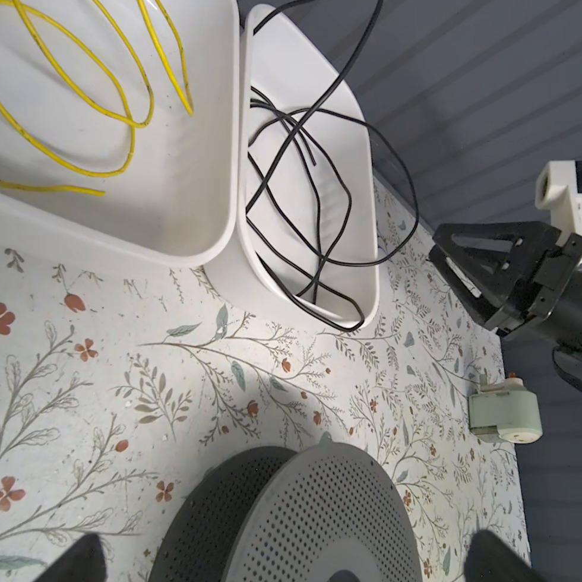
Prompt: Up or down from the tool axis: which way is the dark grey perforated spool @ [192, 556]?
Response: down

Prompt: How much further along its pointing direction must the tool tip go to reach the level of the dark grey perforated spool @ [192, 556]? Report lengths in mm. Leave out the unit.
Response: 94

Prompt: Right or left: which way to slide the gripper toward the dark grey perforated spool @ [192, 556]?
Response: left

